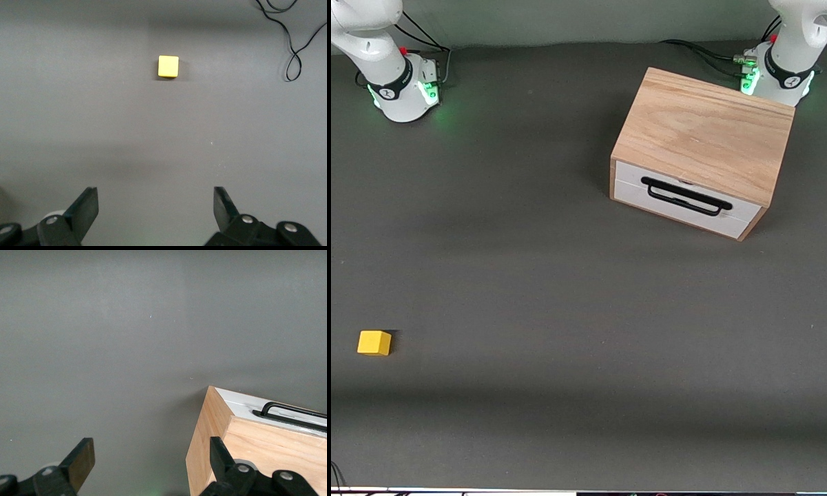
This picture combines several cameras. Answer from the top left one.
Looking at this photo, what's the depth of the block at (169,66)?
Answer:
roughly 50.8 centimeters
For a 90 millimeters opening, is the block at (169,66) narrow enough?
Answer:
yes
